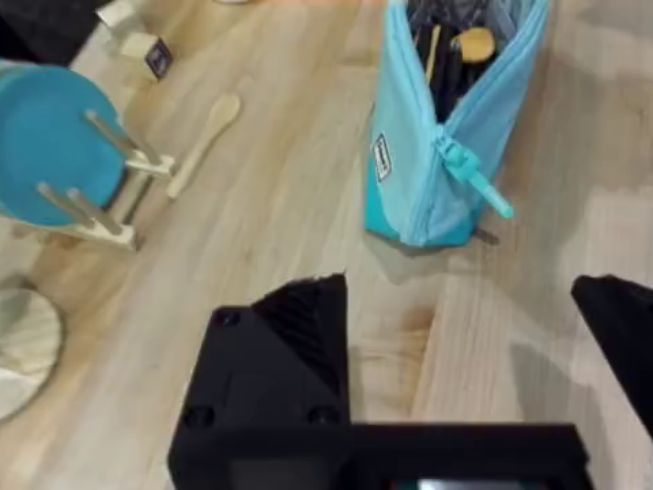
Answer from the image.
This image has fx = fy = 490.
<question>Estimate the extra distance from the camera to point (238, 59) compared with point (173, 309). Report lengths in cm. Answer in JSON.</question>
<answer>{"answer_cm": 10.5}</answer>
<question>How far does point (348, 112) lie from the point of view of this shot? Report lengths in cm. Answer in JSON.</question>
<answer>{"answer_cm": 42.8}</answer>
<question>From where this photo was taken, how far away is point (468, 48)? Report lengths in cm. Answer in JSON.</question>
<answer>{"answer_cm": 39.6}</answer>
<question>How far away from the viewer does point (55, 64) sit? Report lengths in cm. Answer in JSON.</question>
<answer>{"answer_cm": 188.3}</answer>
